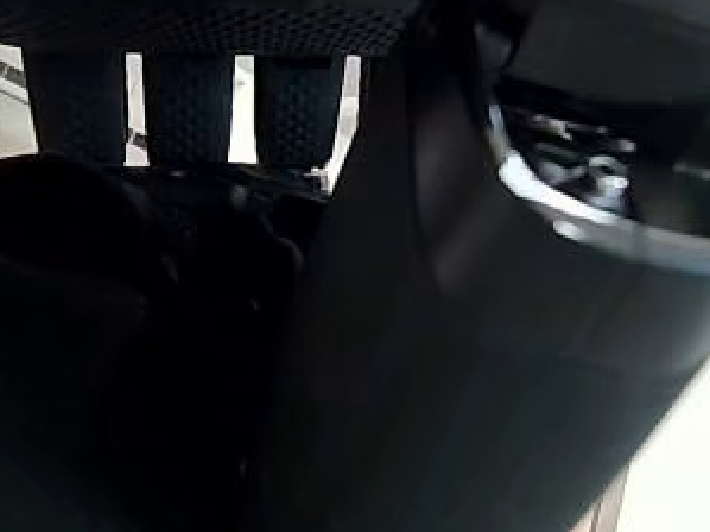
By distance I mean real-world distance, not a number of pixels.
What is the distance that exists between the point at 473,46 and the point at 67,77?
0.105m

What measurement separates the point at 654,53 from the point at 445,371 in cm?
3.9

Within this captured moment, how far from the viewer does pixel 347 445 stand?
89 mm

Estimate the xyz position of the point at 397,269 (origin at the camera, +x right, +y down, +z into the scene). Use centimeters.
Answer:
(0.4, 0.0, 7.8)

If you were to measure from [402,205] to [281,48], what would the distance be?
2.44 inches

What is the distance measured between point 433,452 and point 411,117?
3.7cm

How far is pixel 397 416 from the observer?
84mm

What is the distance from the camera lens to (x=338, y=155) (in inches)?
6.03

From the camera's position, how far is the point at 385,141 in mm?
80

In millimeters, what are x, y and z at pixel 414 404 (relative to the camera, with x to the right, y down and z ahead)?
(6, 15, 82)

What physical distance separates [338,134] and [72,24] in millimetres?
59

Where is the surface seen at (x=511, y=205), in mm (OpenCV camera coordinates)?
(14, -6, 70)

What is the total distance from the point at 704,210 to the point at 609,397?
23 mm

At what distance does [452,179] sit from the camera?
0.073 m

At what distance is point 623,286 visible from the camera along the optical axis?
0.237 ft

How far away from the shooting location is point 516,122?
78 mm

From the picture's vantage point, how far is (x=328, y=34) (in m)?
0.124

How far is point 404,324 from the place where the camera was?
7.9 centimetres
